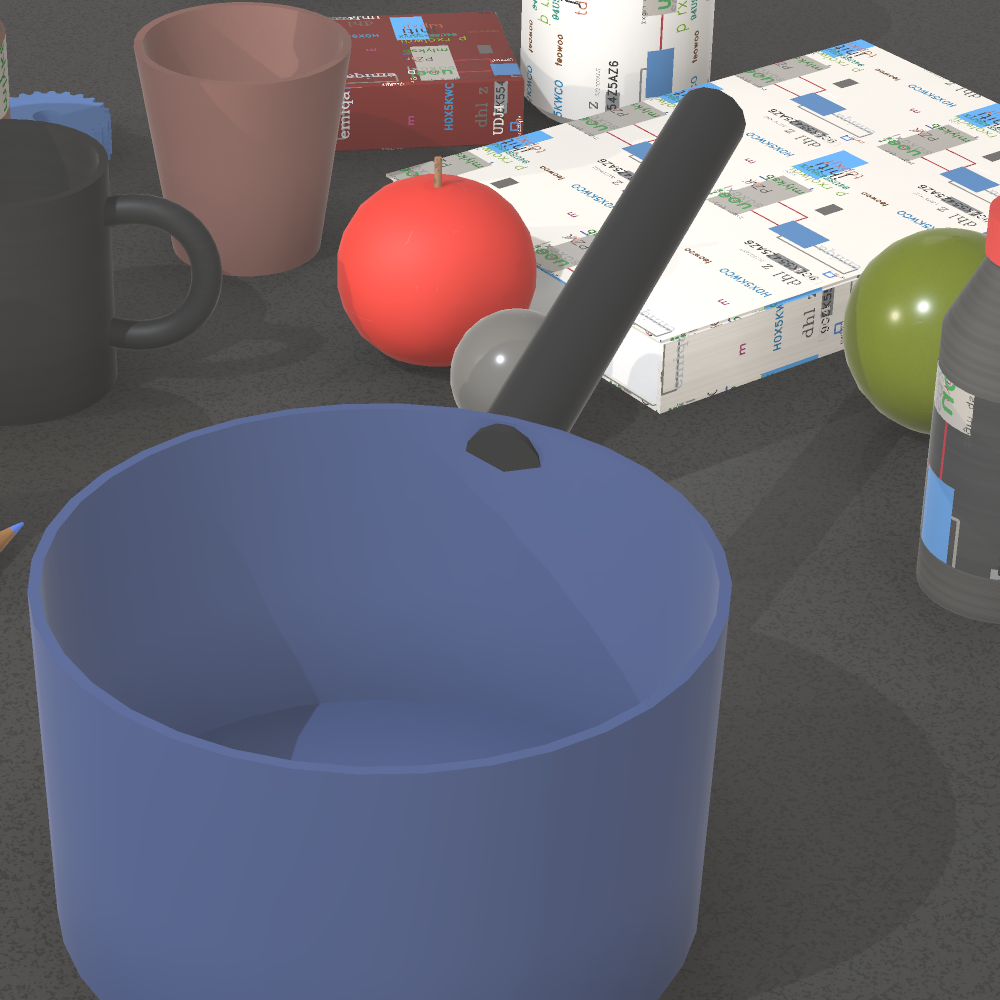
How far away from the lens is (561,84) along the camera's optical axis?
122.4 centimetres

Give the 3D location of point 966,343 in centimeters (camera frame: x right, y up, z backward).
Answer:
(13.2, 4.4, -89.8)

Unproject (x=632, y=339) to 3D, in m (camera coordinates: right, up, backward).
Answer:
(0.044, 0.053, -1.042)

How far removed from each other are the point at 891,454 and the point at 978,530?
103mm

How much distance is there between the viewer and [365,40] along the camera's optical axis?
4.058 feet

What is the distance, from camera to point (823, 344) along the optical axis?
1.073 meters

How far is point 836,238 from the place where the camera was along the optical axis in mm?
1094

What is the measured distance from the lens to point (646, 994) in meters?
0.773

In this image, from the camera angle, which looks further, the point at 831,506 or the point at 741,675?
the point at 831,506

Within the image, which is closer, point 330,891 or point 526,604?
point 330,891

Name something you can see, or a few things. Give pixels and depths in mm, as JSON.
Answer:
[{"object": "cup", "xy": [246, 129], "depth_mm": 1080}, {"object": "pot", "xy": [396, 656], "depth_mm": 876}]

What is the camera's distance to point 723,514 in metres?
0.983

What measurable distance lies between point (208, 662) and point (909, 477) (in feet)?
0.855

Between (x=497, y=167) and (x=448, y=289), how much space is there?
126 mm

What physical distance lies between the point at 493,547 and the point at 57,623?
12.8 cm

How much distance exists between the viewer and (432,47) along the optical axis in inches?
48.52

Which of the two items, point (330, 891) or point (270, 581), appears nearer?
point (330, 891)

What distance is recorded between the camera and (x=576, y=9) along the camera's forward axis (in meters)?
1.205
